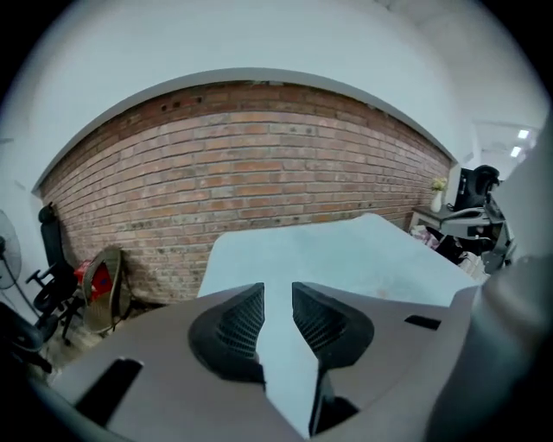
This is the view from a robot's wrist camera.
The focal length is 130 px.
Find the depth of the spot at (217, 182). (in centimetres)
Roughly 57.9 cm
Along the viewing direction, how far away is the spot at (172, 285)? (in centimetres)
Roughly 71.4 cm
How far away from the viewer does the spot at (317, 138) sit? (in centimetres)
Roughly 59.2 cm
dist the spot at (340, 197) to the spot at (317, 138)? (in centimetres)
Roughly 35.8 cm
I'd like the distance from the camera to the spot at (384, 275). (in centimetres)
Roughly 29.2 cm
